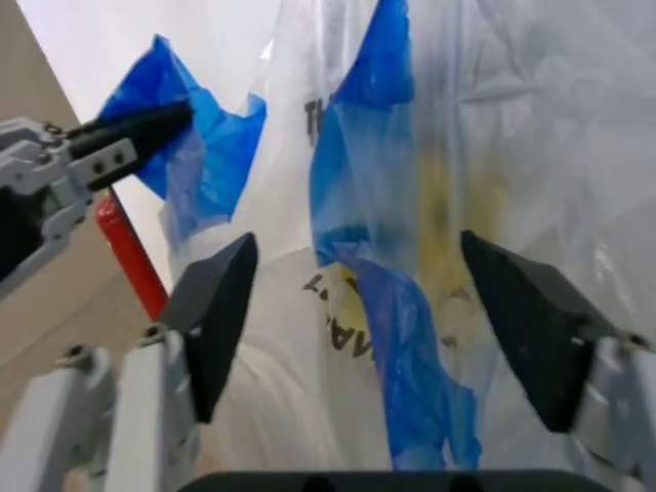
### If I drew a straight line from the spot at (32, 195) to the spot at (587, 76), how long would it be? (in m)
about 0.265 m

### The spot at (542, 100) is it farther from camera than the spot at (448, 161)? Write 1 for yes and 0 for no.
0

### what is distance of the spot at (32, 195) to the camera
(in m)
about 0.148 m

